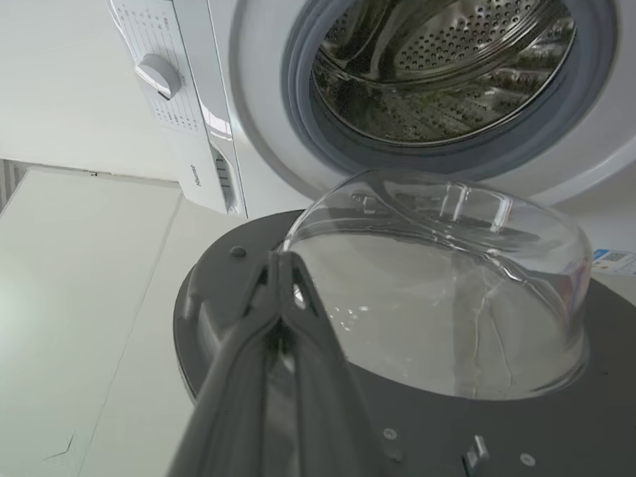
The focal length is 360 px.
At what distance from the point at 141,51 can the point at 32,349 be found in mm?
1306

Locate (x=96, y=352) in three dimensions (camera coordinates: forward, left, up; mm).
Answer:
(1213, 797, -409)

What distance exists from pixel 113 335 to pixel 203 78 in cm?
115.6

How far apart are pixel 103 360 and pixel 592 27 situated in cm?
146.6

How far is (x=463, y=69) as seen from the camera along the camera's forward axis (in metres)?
0.814

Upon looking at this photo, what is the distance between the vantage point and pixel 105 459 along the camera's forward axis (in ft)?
3.474

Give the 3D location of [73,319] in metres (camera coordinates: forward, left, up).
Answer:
(1.265, 0.924, -0.304)

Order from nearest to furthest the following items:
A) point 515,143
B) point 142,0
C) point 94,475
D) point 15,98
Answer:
point 142,0
point 515,143
point 94,475
point 15,98

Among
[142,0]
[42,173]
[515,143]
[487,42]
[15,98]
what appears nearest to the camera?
[142,0]

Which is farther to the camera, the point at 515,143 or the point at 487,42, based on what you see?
the point at 487,42

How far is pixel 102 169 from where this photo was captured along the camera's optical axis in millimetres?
1607

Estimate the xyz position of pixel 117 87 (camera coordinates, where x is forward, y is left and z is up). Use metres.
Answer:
(1.186, 0.699, 0.527)

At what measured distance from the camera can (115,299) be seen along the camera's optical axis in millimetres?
1311

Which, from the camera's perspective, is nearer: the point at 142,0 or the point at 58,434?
the point at 142,0

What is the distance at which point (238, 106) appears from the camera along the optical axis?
46.4cm

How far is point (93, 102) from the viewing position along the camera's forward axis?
1251 millimetres

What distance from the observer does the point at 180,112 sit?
0.490 meters

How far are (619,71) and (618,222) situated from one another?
0.853 ft

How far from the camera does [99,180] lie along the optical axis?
162.5cm

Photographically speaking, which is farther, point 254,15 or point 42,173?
point 42,173

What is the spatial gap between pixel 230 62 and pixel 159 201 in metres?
1.314

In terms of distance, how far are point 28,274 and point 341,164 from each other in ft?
4.824

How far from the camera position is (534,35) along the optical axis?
70.5 cm
